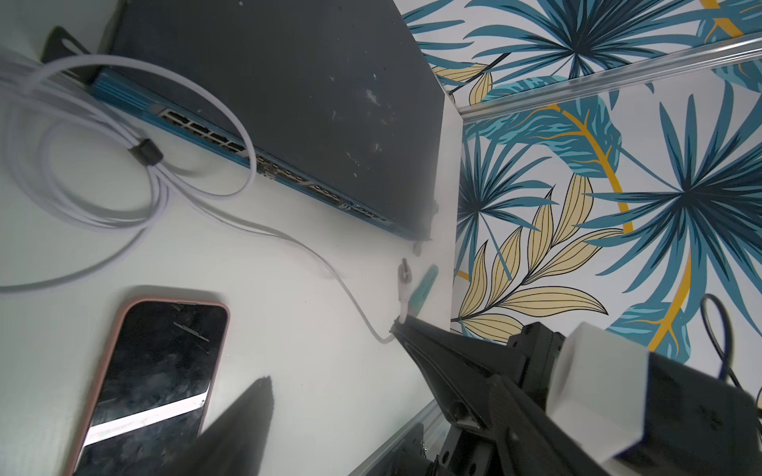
Is the phone @ (157, 369) left or right of the robot hand? Tell me briefly. -> Relative to my fingers, the phone @ (157, 369) is on my left.
From the camera, how far is the phone @ (157, 369) in millimeters? Roughly is fine. Tell me briefly. -> Seen from the camera, the phone @ (157, 369) lies at a depth of 195 millimeters.
